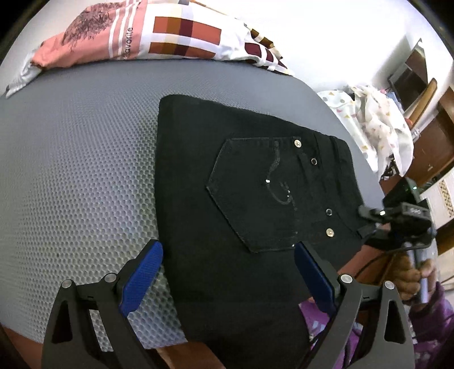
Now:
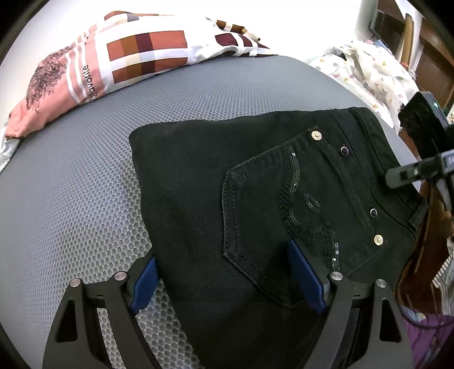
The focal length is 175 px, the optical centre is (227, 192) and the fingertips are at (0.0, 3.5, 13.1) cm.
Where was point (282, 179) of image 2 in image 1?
[265, 159]
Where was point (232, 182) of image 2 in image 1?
[229, 146]
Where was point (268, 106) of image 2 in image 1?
[267, 112]
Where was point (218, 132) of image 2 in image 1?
[228, 113]
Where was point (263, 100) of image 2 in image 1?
[265, 108]
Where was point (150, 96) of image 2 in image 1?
[173, 74]
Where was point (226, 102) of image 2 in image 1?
[234, 98]
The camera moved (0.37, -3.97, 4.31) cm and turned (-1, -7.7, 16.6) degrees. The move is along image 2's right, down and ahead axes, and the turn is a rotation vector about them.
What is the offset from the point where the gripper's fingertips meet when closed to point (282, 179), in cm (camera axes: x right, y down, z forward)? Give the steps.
Same point in image 1: (265, 159)
Lens distortion: small
Without the rotation = (265, 159) rotated by (1, 7.7, -16.6) degrees = (278, 141)
Disparity in y = 141 - 179 = -38 px
Pixels from centre = 141 - 192 = -51 px
Depth = (focal length × move down - pixels from centre × move ahead) / disparity = (175 × (-3.97) - (-51) × 4.31) / (-38) = (-694.75 - (-219.81)) / (-38) = -474.94 / (-38) = 12.5 cm
Right of the camera = (x - centre x) × depth / focal length = (282 - 227) × 12.5 / 175 = 3.9 cm
Down from the camera = (y - centre y) × depth / focal length = (179 - 192) × 12.5 / 175 = -0.9 cm
Offset = (right, down, depth) - fingertips = (3.9, -0.9, 12.5) - (0.0, 3.5, 13.1) = (3.9, -4.4, -0.6) cm
Would closing now pinch that exact spot? no
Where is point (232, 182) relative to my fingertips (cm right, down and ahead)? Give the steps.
Same point in image 1: (229, 146)
Lens distortion: small
Without the rotation = (229, 146) rotated by (1, 7.7, -16.6) degrees = (239, 140)
Disparity in y = 140 - 182 = -42 px
Pixels from centre = 140 - 192 = -52 px
Depth = (focal length × move down - pixels from centre × move ahead) / disparity = (175 × (-3.97) - (-52) × 4.31) / (-42) = (-694.75 - (-224.12)) / (-42) = -470.63 / (-42) = 11.2 cm
Right of the camera = (x - centre x) × depth / focal length = (232 - 227) × 11.2 / 175 = 0.3 cm
Down from the camera = (y - centre y) × depth / focal length = (182 - 192) × 11.2 / 175 = -0.6 cm
Offset = (right, down, depth) - fingertips = (0.3, -0.6, 11.2) - (0.0, 3.5, 13.1) = (0.3, -4.1, -1.9) cm
Would closing now pinch that exact spot? no
